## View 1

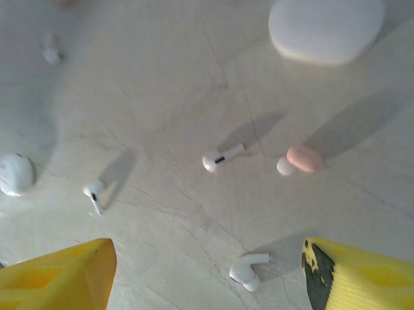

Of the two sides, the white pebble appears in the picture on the right.
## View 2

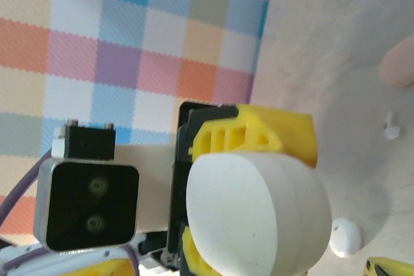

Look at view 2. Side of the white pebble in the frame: right.
